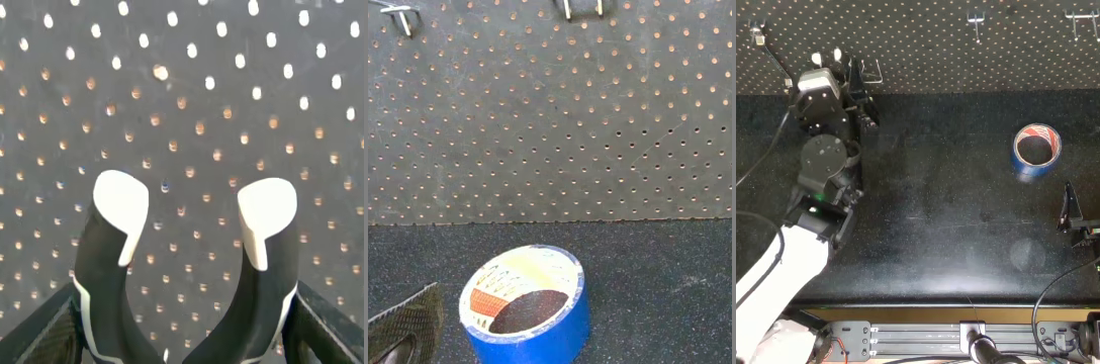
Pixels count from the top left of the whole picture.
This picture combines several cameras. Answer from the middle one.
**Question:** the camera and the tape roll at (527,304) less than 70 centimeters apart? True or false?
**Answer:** true

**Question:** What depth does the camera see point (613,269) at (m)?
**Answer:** 0.31 meters

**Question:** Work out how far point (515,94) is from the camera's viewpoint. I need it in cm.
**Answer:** 33 centimeters

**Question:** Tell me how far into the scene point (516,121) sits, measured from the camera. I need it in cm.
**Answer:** 34 centimeters

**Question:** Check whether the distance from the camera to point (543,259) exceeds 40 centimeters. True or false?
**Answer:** false

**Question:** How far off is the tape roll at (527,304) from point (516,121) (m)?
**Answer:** 0.18 meters

